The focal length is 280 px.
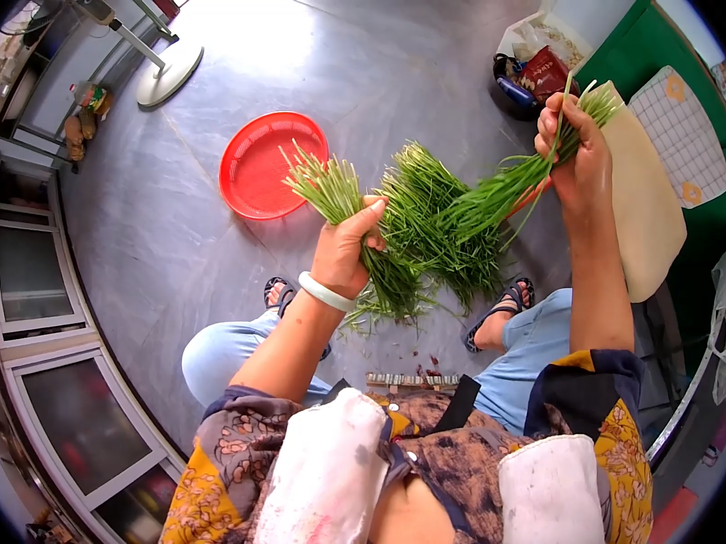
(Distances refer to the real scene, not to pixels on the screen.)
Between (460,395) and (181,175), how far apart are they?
106.7cm

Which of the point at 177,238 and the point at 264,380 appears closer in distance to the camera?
the point at 264,380

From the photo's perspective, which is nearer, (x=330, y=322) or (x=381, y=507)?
(x=381, y=507)

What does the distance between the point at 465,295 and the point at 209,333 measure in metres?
0.628

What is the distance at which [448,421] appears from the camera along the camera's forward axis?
0.277 m

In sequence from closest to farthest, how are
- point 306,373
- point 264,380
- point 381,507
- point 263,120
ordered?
1. point 381,507
2. point 264,380
3. point 306,373
4. point 263,120

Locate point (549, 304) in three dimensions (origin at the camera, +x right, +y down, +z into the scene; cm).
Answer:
(29.0, 5.2, 36.0)

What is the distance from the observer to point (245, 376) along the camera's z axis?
28.6 centimetres

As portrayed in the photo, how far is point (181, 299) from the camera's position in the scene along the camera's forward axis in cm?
81.5

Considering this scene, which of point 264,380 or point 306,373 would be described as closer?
point 264,380

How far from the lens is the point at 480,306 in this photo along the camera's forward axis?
0.741 m

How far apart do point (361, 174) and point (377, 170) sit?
46 mm

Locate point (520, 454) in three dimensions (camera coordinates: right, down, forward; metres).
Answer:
(0.114, 0.130, 0.143)

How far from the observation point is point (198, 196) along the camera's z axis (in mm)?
803

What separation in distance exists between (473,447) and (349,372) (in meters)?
0.581

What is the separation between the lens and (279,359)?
11.34 inches

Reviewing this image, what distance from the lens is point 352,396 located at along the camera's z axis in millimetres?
224

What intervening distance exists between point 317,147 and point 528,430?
2.674 feet

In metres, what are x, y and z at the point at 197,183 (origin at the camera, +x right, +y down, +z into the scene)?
(-0.574, -0.309, 0.811)

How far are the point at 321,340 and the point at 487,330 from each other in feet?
1.616

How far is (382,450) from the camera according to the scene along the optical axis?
0.728 feet

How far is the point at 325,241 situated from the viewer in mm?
314

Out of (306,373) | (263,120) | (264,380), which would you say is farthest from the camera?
(263,120)
